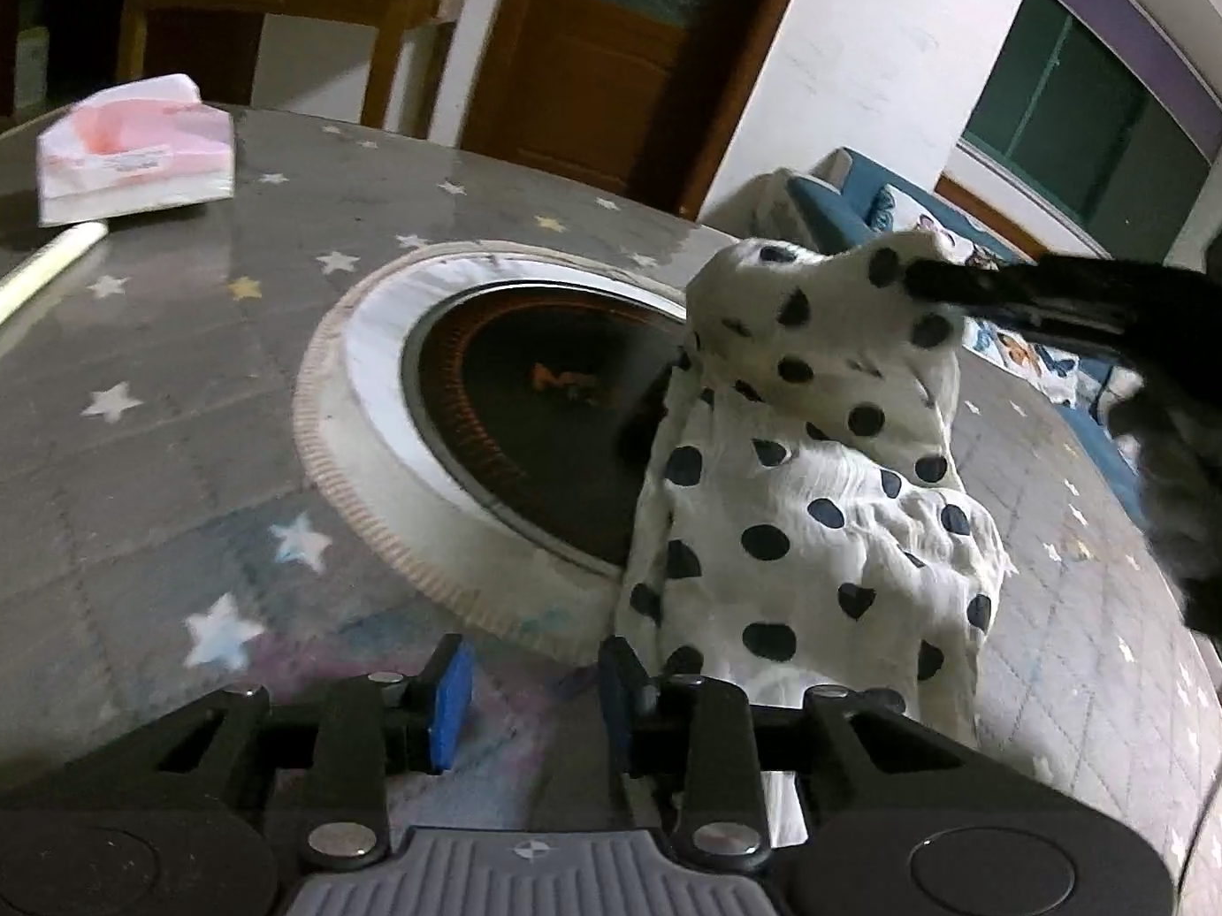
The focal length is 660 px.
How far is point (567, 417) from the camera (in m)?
0.303
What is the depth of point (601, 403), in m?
0.319
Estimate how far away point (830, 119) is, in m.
1.809
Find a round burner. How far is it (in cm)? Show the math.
Pixel: (528, 383)
Endpoints: (403, 380), (647, 440)
Size in pixels = sqrt((647 - 403)^2 + (440 - 380)^2) = 251 px
Actual size: about 11.7 cm
Depth = focal length * actual size / size in pixels = 660 * 11.7 / 251 = 30.8 cm
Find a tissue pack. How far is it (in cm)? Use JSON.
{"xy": [140, 147], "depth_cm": 28.0}
